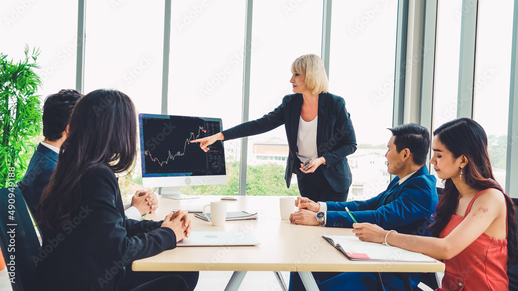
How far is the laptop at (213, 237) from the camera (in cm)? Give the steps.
Opposite edges: (177, 242), (259, 242)
Physical span ≈ 28.1 cm
Apparent span = 259 − 177 = 82 px
Focal length ≈ 350 px
Distance = focal length × physical span ÷ apparent span = 350 × 28.1 ÷ 82 = 119.9 cm
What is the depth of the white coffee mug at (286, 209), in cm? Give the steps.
Opposite edges: (287, 196), (287, 220)
Physical span ≈ 10.7 cm
Apparent span = 220 − 196 = 24 px
Distance = focal length × physical span ÷ apparent span = 350 × 10.7 ÷ 24 = 156.0 cm
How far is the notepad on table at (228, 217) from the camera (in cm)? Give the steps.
Opposite edges: (194, 216), (258, 213)
Physical span ≈ 28.7 cm
Apparent span = √((258 − 194)² + (216 − 213)²) = 64 px
Distance = focal length × physical span ÷ apparent span = 350 × 28.7 ÷ 64 = 157.0 cm
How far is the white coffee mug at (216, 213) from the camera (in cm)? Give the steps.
Opposite edges: (215, 201), (215, 226)
Physical span ≈ 10.1 cm
Apparent span = 226 − 201 = 25 px
Distance = focal length × physical span ÷ apparent span = 350 × 10.1 ÷ 25 = 141.4 cm
